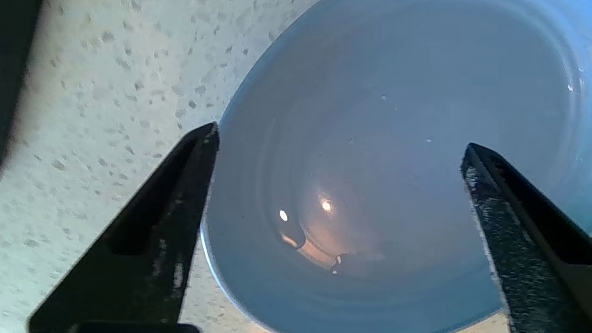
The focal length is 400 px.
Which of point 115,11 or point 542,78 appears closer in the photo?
point 115,11

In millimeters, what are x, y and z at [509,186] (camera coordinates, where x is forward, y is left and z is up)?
(103, -57, -5)

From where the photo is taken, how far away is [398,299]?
21.2cm

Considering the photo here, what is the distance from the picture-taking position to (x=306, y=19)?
0.139 m

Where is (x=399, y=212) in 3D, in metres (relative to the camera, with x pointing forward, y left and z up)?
(0.197, -0.052, -0.023)

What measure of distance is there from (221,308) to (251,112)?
0.119 meters

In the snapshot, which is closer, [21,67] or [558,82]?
[21,67]

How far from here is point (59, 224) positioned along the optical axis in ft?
0.556

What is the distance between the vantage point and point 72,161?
0.157 meters

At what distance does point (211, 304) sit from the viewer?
0.213 meters

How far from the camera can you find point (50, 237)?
0.172m

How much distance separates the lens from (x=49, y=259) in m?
0.177

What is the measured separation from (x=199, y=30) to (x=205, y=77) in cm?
1.7

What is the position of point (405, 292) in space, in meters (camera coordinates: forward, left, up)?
(0.213, -0.060, -0.069)

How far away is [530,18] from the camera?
159 millimetres

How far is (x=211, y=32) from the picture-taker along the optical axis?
14.1 centimetres

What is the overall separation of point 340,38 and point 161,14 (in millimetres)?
64

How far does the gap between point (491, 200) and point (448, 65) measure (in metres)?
0.079

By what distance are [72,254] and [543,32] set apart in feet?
0.752

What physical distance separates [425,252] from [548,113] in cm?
9.3

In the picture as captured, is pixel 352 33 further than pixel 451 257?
No
